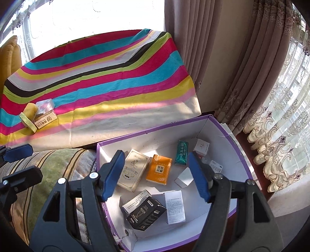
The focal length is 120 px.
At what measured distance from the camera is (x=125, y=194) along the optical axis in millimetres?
256

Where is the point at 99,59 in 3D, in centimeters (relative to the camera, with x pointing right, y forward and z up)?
(-30.5, 51.9, 32.6)

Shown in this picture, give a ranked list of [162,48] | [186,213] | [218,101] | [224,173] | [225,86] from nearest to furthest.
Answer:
[186,213] < [224,173] < [162,48] < [225,86] < [218,101]

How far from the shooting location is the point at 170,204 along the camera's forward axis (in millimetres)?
221

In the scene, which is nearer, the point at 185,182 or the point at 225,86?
the point at 185,182

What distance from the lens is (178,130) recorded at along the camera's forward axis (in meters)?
0.302

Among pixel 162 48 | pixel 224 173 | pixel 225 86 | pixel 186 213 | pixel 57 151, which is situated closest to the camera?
pixel 57 151

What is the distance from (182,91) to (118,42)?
49.8cm

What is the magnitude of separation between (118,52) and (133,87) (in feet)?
1.115

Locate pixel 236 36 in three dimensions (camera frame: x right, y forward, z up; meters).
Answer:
(0.493, 0.469, 0.523)

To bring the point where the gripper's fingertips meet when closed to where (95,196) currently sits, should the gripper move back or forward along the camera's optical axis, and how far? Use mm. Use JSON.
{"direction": "back", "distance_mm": 76}

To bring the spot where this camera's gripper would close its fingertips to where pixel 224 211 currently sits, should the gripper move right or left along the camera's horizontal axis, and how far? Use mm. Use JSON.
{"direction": "right", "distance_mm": 35}

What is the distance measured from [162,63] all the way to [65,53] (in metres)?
0.578

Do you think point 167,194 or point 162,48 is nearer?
point 167,194

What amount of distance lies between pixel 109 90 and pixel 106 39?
0.424 metres

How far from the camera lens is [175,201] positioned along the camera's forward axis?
0.225 meters

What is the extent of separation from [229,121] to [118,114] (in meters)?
0.917

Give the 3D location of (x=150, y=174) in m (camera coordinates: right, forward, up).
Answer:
(-0.017, 0.274, -0.131)

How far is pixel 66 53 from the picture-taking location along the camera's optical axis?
45.4 centimetres

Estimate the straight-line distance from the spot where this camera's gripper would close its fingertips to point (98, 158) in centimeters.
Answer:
14.5

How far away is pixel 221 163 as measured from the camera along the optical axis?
0.943ft

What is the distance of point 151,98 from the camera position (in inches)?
13.10

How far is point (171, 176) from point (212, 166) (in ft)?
0.378

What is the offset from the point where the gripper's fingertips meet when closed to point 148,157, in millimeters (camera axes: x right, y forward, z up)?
(-22, 151, -53)

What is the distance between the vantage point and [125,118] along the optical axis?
0.281m

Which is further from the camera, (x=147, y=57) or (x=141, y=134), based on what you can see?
(x=147, y=57)

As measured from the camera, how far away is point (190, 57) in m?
0.502
